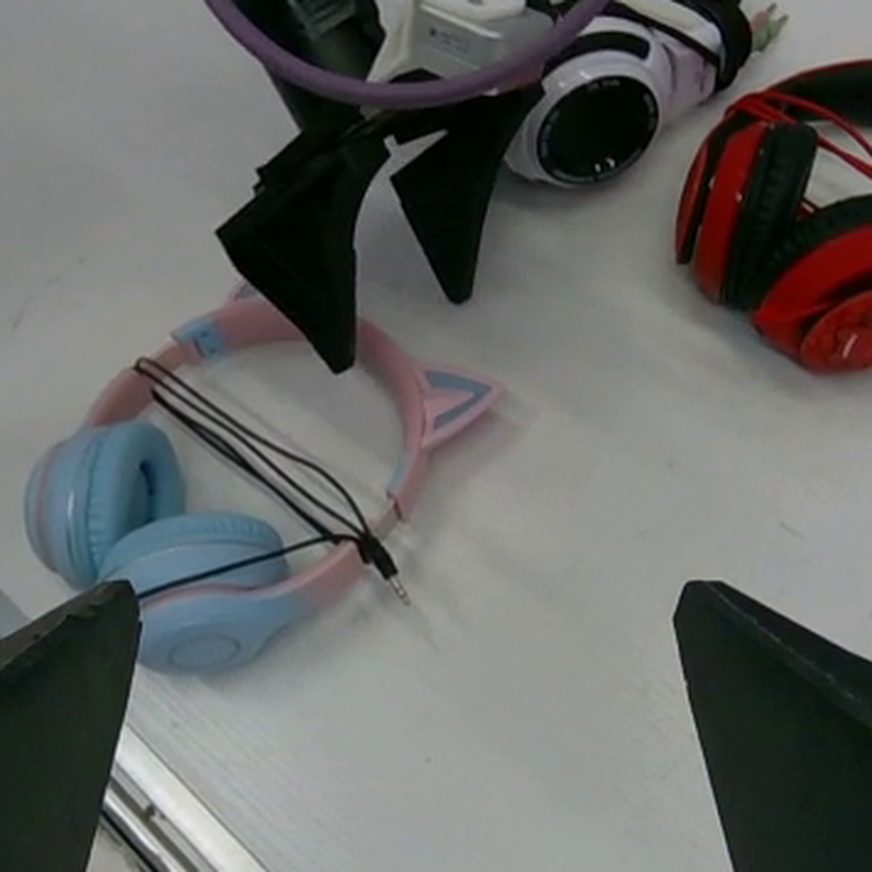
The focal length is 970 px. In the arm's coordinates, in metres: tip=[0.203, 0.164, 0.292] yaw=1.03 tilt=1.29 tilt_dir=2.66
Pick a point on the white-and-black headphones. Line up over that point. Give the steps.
White-and-black headphones: pixel (667, 45)
Spot straight below the gripper: (553, 789)
Error right in the image ≈ 0.087 m
Error up in the image ≈ 0.350 m
Image right, in the arm's axes = (cos(yaw), sin(yaw)) = (cos(1.03), sin(1.03)) = (0.515, 0.857)
Image up, in the arm's axes = (-sin(yaw), cos(yaw)) = (-0.857, 0.515)
Move = error right × image right + error up × image up = 0.087 × (0.515, 0.857) + 0.350 × (-0.857, 0.515) = (-0.255, 0.255) m
New position = tip + move = (0.203, 0.164) + (-0.255, 0.255) = (-0.052, 0.419) m
Length of the move = √((-0.255)² + 0.255²) = 0.361 m
Lined up to begin with (within 0.02 m)? 0.361 ≥ 0.02, so no
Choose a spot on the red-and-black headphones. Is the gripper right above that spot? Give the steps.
Red-and-black headphones: pixel (841, 280)
Spot straight below the gripper: (553, 789)
Error right in the image ≈ 0.141 m
Error up in the image ≈ 0.194 m
Image right, in the arm's axes = (cos(yaw), sin(yaw)) = (cos(1.03), sin(1.03)) = (0.515, 0.857)
Image up, in the arm's axes = (-sin(yaw), cos(yaw)) = (-0.857, 0.515)
Move = error right × image right + error up × image up = 0.141 × (0.515, 0.857) + 0.194 × (-0.857, 0.515) = (-0.094, 0.221) m
New position = tip + move = (0.203, 0.164) + (-0.094, 0.221) = (0.109, 0.385) m
Length of the move = √((-0.094)² + 0.221²) = 0.240 m
Lined up (within 0.02 m)? 0.240 ≥ 0.02, so no
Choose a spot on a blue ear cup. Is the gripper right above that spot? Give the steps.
Blue ear cup: pixel (106, 481)
Spot straight below the gripper: (553, 789)
Error right in the image ≈ -0.192 m
Error up in the image ≈ 0.133 m
Image right, in the arm's axes = (cos(yaw), sin(yaw)) = (cos(1.03), sin(1.03)) = (0.515, 0.857)
Image up, in the arm's axes = (-sin(yaw), cos(yaw)) = (-0.857, 0.515)
Move = error right × image right + error up × image up = -0.192 × (0.515, 0.857) + 0.133 × (-0.857, 0.515) = (-0.213, -0.096) m
New position = tip + move = (0.203, 0.164) + (-0.213, -0.096) = (-0.010, 0.068) m
Length of the move = √((-0.213)² + (-0.096)²) = 0.234 m
Lined up (within 0.02 m)? 0.234 ≥ 0.02, so no
